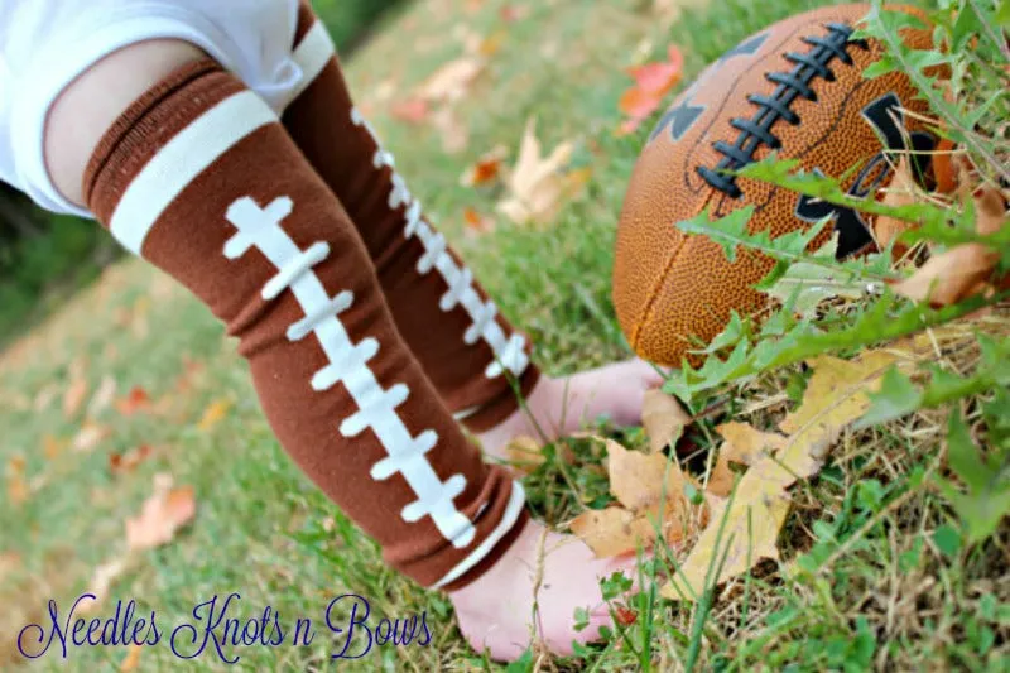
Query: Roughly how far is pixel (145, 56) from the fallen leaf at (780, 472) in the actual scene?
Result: 28.7 cm
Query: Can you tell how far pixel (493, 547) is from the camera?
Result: 57.6 cm
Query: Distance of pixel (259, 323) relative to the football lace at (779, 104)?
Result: 23.0 cm
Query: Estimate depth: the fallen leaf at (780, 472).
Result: 51.0 cm
